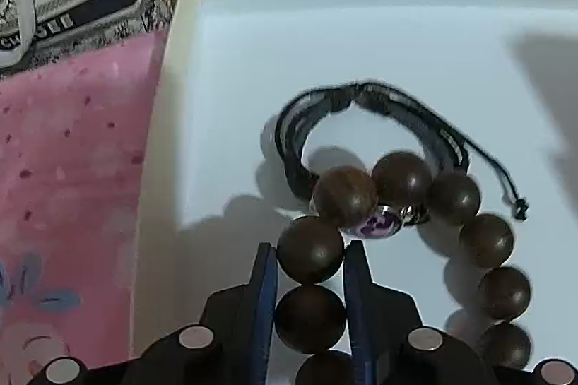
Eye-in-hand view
Question: Compared with the small brown bead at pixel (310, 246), is the white tray at pixel (530, 54) further right or left in the photo?
Answer: Right

Question: Does the white tray at pixel (530, 54) have to move farther from or closer to the camera to get to the small brown bead?
Answer: Closer

Question: Down or up: in the picture, where is the white tray at pixel (530, 54) compared with the small brown bead?
Answer: Up

